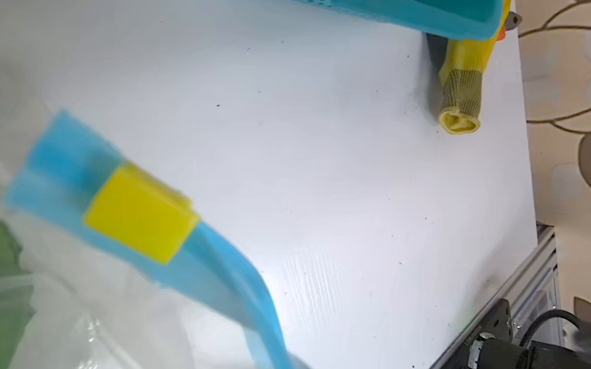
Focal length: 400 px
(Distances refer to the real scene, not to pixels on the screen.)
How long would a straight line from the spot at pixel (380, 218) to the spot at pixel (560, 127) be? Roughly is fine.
~45 centimetres
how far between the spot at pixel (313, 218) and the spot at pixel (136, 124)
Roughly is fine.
~16 centimetres
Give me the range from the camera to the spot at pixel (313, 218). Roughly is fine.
~36 centimetres
